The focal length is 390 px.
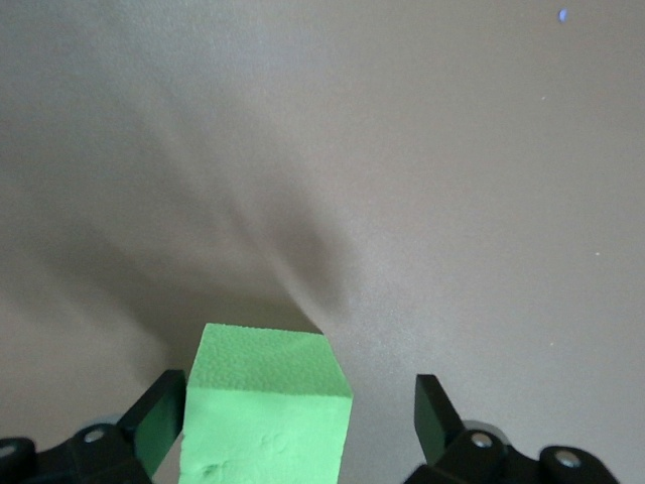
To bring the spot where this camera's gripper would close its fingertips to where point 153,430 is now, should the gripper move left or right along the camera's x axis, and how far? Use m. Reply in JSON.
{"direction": "left", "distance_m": 0.044}

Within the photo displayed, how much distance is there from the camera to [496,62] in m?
0.19

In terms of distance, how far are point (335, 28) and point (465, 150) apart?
0.09 metres

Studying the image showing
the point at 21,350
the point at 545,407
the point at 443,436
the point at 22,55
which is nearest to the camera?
the point at 443,436

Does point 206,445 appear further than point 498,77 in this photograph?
No

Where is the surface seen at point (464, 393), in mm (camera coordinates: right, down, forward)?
(79, 85, 223)

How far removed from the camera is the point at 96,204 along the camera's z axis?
0.561 ft

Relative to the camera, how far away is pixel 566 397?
237 mm

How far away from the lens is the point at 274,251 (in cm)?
18.9

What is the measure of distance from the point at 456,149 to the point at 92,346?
20.0cm

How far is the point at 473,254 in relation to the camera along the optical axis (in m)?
0.21

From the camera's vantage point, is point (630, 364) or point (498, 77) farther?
point (630, 364)

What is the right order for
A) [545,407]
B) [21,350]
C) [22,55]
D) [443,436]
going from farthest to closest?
1. [545,407]
2. [21,350]
3. [22,55]
4. [443,436]

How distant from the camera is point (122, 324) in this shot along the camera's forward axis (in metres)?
0.18

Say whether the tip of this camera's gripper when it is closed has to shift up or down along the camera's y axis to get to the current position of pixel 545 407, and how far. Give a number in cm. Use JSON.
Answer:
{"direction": "down", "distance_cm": 3.6}

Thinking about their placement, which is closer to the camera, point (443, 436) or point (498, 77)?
point (443, 436)

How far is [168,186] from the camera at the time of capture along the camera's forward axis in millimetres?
175

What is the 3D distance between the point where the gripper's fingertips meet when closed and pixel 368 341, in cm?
5.5

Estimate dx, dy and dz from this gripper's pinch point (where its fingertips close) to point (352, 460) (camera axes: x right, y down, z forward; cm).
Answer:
(2.5, 5.8, 5.4)

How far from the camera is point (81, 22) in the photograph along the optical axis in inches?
6.19

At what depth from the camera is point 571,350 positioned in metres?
0.23

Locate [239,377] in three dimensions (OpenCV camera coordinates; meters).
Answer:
(-0.031, 0.047, 0.140)

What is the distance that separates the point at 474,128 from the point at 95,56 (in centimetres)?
17.4

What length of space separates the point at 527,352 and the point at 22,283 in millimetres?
261

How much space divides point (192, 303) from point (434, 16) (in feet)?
0.58

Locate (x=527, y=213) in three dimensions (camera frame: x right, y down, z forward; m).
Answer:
(0.109, -0.018, 0.209)

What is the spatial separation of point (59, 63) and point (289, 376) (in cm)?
15.7
